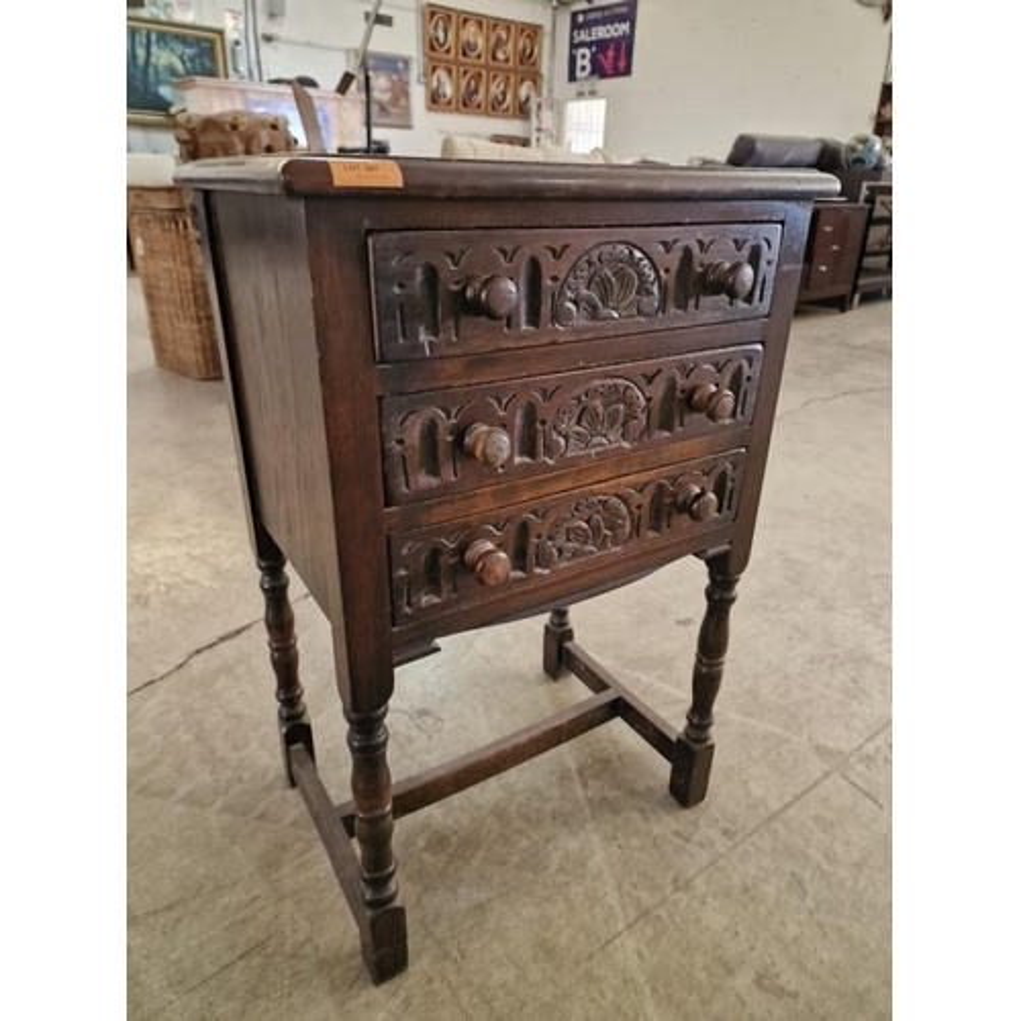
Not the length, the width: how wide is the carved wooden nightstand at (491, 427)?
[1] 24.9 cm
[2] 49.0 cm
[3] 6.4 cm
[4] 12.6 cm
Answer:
2
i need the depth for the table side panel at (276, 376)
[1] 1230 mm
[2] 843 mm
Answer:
2
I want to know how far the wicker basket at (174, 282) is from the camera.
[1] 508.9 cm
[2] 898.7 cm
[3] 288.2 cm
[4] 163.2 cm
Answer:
3
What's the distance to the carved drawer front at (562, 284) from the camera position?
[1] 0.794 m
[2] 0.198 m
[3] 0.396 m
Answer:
1
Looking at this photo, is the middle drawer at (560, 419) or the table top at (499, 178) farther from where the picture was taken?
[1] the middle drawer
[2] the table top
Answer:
1
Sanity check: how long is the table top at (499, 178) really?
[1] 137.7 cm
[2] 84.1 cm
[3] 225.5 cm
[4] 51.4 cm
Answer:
4
